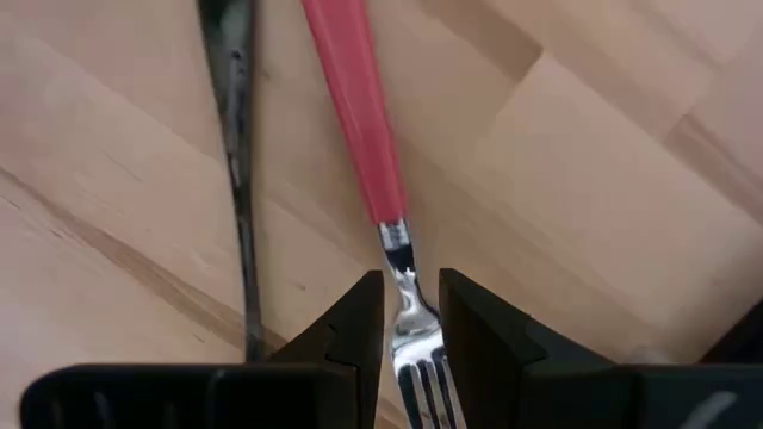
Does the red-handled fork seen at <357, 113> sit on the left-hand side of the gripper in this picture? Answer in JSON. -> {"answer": true}
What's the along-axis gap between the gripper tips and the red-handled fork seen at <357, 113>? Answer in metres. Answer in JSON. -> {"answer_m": 0.025}
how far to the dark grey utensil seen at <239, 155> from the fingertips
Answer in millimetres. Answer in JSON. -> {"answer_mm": 73}
